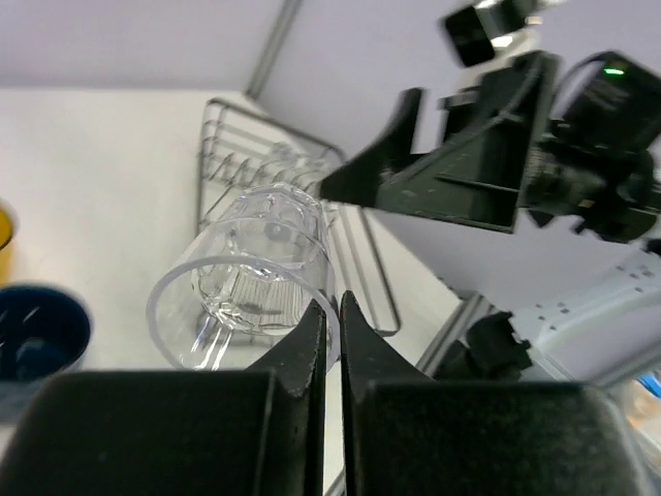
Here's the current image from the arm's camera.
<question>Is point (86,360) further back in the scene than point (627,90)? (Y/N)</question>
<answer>Y</answer>
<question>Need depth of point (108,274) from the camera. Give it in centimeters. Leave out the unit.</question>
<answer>46.4</answer>
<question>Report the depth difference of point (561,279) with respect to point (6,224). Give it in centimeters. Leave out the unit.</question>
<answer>43.1</answer>
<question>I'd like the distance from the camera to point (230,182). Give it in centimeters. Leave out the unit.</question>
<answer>68.7</answer>
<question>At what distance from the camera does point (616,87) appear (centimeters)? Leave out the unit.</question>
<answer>25.9</answer>
